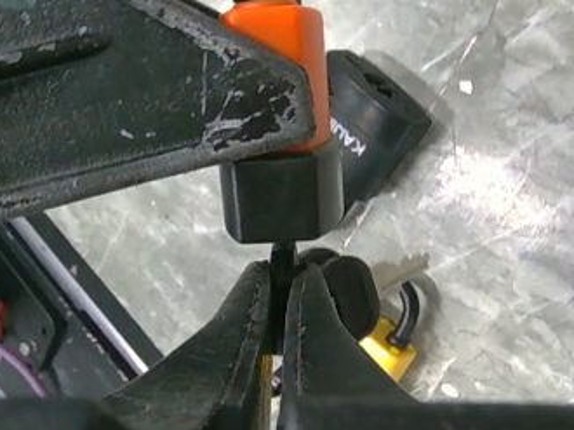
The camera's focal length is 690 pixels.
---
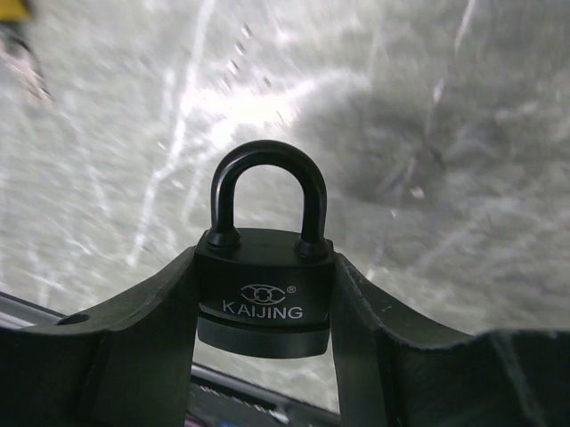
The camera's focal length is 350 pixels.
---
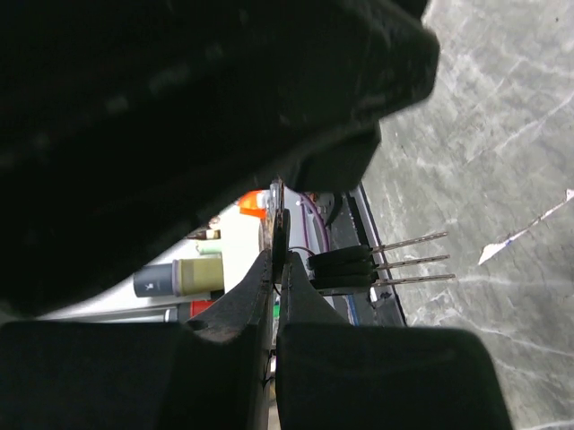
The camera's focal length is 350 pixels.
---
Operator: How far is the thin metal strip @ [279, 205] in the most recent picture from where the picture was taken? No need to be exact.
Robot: It's about 13 cm away.
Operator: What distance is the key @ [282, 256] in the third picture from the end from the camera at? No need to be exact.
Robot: The camera is 14 cm from the key @ [282, 256] in the third picture from the end.
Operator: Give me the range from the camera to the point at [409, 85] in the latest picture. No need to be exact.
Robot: Looks like 6 cm.
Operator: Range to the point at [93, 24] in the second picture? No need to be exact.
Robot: The depth is 20 cm.
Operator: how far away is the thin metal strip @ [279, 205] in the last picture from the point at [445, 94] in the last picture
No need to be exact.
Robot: Estimated: 15 cm.
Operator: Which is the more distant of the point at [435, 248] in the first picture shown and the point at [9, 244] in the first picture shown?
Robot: The point at [9, 244] in the first picture shown, I'd say.
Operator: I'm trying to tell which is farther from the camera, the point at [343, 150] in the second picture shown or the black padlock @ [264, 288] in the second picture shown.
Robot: I think the point at [343, 150] in the second picture shown.
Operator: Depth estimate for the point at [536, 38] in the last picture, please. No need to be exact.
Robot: 16 cm, roughly.
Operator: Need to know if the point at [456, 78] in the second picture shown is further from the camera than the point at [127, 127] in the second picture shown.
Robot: nope
